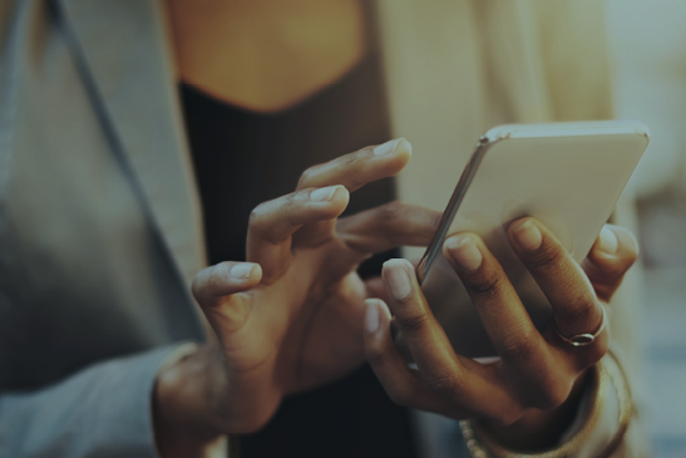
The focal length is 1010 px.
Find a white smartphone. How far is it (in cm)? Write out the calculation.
Pixel: (537, 190)
Endpoints: (434, 313), (608, 121)
Span in pixels = √((608 - 434)² + (313 - 121)²) = 259 px
Real span ≈ 12.5 cm
Depth = focal length × real span / span in pixels = 1010 × 12.5 / 259 = 48.7 cm
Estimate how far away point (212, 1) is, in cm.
69.6
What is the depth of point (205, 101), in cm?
72.4
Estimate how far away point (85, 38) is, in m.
0.73
